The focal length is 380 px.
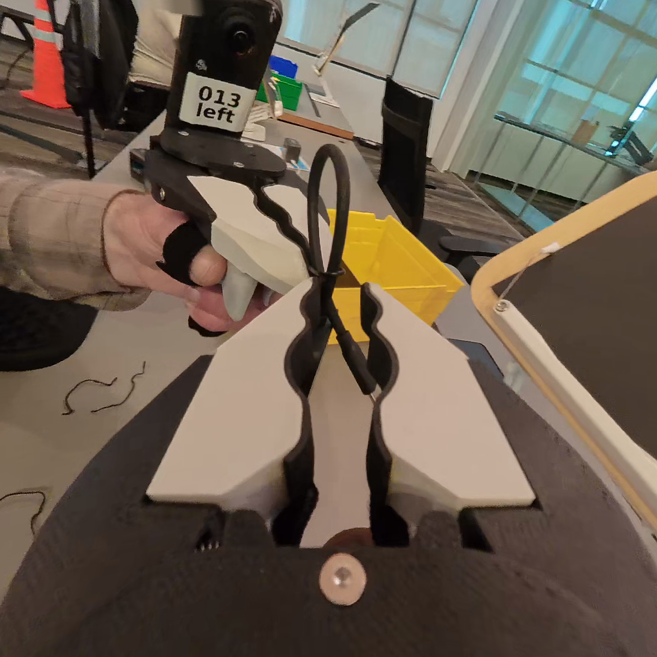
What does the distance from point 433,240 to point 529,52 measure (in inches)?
170.80

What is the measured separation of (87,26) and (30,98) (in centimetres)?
209.7

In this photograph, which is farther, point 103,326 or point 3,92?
point 3,92

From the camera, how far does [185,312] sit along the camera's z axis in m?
0.474

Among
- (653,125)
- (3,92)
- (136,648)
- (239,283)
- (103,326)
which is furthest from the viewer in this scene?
(653,125)

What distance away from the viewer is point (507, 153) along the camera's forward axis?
4.837m

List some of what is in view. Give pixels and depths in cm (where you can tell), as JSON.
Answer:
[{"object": "slim black plug", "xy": [356, 363]}, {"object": "yellow bin", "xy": [398, 261], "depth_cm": 61.7}]

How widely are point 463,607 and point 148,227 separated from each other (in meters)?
0.256

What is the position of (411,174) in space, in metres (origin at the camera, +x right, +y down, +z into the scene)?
(0.277, -0.512, 1.223)

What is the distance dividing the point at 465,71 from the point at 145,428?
582.6 cm

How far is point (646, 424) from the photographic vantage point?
23.1 cm

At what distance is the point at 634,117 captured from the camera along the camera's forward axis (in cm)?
468.1

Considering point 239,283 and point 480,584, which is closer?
point 480,584

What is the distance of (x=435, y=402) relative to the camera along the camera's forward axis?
0.081m

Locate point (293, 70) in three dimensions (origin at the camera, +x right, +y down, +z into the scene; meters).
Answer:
(-0.224, -1.670, 2.405)

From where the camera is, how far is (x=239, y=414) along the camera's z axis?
3.14 inches

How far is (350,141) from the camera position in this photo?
1761 millimetres

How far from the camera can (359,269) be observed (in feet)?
2.212
